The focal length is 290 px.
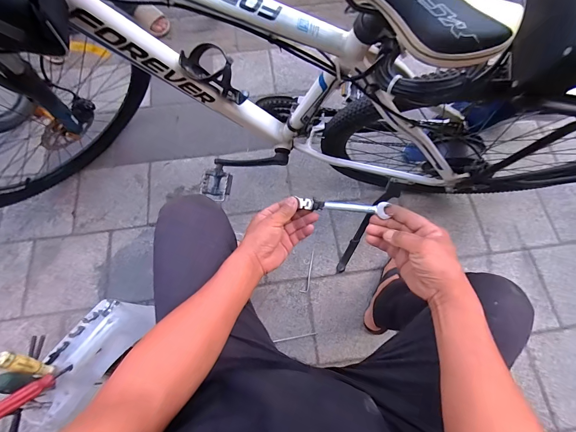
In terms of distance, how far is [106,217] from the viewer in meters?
1.000

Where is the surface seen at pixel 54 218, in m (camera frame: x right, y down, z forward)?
(-0.792, 0.009, 1.000)

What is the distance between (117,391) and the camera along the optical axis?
12.53 inches

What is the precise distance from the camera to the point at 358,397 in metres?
0.373

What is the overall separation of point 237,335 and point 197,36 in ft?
4.365

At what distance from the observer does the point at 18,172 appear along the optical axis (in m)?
0.832

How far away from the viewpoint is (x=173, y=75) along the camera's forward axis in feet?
1.699

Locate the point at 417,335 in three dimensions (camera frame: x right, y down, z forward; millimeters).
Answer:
(210, 194, 479)

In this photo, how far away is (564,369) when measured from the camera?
849 millimetres

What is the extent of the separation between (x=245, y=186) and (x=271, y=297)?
39.1 cm

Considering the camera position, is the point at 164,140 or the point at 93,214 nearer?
the point at 93,214

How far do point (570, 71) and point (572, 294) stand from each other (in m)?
0.954

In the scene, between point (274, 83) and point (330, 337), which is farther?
point (274, 83)

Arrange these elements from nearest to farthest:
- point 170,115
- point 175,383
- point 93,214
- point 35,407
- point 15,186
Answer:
point 175,383 → point 35,407 → point 15,186 → point 93,214 → point 170,115

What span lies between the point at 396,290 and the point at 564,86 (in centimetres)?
52.2

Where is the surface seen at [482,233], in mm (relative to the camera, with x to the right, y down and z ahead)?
(660, 60, 1001)

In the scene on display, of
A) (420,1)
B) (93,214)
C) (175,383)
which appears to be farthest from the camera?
(93,214)

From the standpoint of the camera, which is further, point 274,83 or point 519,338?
point 274,83

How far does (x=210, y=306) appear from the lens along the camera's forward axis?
424 mm

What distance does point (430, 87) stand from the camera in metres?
0.401

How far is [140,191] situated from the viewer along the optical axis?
1.032 m

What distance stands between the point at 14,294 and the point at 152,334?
2.773ft

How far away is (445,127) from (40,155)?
1.118 m
